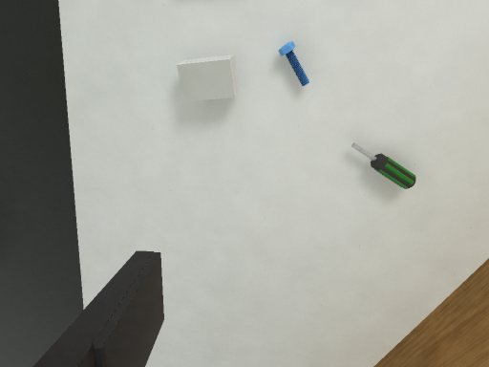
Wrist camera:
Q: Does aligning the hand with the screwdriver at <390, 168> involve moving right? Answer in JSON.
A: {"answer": true}
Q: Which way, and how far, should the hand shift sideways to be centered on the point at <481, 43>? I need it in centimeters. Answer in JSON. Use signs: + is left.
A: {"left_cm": -20.6}
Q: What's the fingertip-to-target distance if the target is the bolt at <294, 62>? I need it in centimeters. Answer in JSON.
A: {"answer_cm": 29.6}
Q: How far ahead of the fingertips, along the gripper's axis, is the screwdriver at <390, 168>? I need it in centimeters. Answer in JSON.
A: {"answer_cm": 29.0}
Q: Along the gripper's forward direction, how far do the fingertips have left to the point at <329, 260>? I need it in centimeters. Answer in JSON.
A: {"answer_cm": 37.7}
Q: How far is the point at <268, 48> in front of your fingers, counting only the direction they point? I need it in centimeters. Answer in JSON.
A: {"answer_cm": 29.0}
